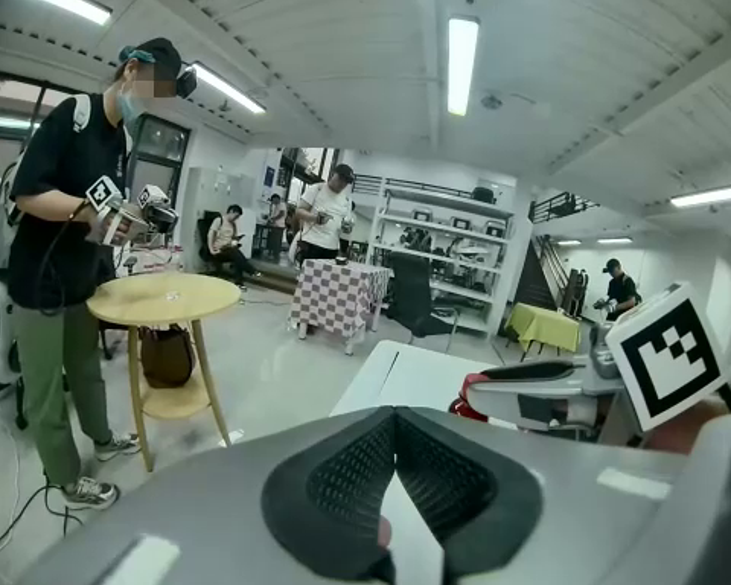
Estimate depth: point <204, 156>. 3814 millimeters
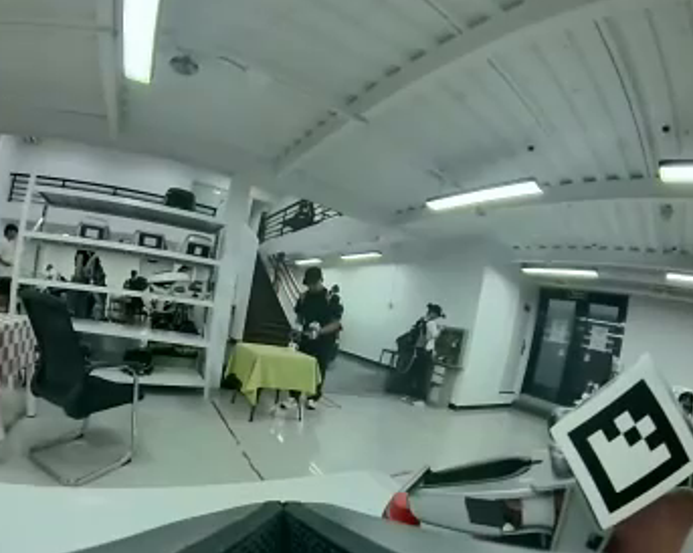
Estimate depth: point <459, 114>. 2595 millimeters
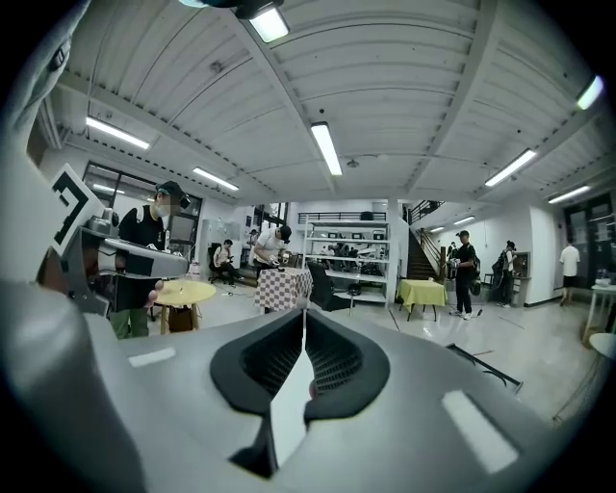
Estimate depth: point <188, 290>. 975 millimeters
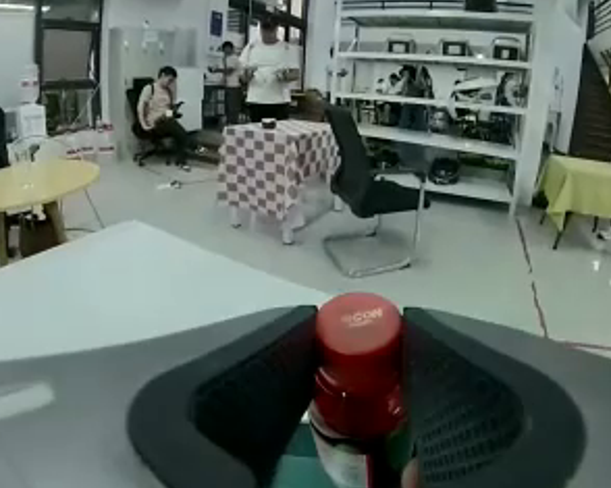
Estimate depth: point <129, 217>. 2708 millimeters
